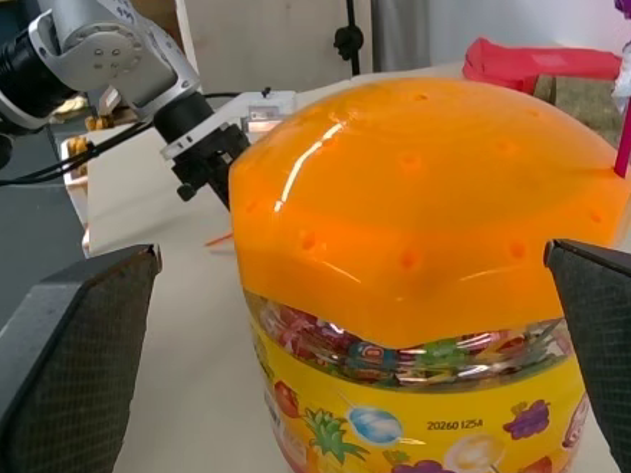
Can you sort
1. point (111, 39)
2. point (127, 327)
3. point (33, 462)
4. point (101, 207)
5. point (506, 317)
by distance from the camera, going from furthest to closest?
point (101, 207)
point (111, 39)
point (506, 317)
point (127, 327)
point (33, 462)

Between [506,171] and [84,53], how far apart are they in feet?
0.984

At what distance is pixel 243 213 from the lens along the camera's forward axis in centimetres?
18.2

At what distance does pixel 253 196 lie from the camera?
0.182 metres

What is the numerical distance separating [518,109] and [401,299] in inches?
3.37

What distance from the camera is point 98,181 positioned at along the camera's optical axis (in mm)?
644

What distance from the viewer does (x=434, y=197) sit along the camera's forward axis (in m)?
0.156

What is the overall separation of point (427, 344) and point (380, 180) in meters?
0.048

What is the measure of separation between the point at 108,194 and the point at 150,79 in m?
0.246

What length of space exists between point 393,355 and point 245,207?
65 millimetres

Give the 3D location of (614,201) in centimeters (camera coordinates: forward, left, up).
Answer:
(16.0, -8.6, 1.0)

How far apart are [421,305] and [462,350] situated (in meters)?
0.022

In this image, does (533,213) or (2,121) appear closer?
(533,213)

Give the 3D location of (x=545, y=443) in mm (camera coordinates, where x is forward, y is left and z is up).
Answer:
(189, -77, -69)

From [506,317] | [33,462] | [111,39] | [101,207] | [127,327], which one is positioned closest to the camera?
[33,462]

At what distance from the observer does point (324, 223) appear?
0.164 metres

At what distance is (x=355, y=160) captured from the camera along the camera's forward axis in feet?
0.567

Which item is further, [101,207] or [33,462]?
[101,207]

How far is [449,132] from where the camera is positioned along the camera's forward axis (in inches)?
6.85

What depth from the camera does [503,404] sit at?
169 millimetres

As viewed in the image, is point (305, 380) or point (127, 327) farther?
point (305, 380)

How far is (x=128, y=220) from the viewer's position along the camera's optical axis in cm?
55.5

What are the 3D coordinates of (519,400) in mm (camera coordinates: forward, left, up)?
(170, -61, -49)
